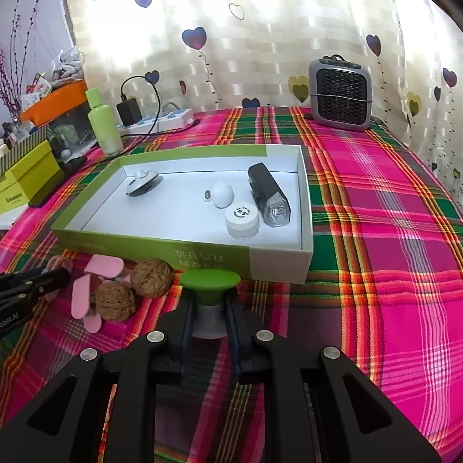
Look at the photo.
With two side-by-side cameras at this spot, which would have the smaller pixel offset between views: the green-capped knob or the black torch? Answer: the black torch
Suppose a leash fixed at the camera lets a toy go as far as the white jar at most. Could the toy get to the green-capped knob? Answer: yes
